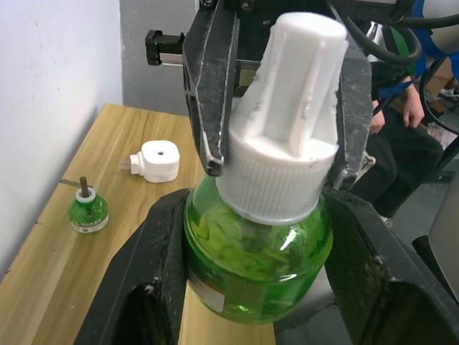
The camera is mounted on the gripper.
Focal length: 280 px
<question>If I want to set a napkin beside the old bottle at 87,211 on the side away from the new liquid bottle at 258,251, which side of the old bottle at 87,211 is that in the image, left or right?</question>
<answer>left</answer>
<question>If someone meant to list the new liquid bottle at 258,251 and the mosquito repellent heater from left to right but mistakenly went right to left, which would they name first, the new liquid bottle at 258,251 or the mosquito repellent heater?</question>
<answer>the new liquid bottle</answer>
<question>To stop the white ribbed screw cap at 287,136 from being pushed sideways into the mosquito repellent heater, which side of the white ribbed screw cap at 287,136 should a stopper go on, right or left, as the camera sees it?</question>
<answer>left</answer>
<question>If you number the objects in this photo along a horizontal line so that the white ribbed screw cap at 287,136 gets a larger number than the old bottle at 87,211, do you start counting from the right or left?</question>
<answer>left</answer>
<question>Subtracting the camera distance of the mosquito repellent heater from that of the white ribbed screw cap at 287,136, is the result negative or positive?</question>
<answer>negative</answer>
